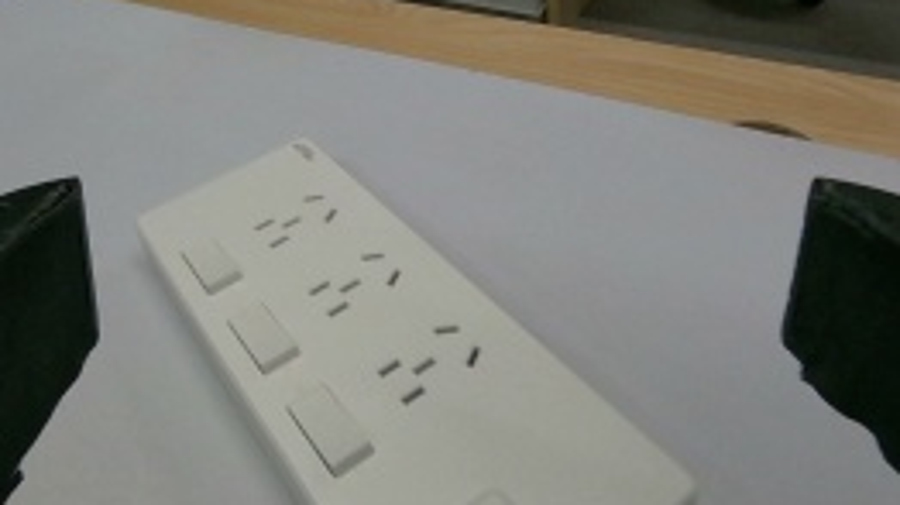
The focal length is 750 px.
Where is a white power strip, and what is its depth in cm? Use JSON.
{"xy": [465, 462], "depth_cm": 20.6}
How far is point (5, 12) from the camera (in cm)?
57.4
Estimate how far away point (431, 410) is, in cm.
22.0
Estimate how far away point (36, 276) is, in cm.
7.9
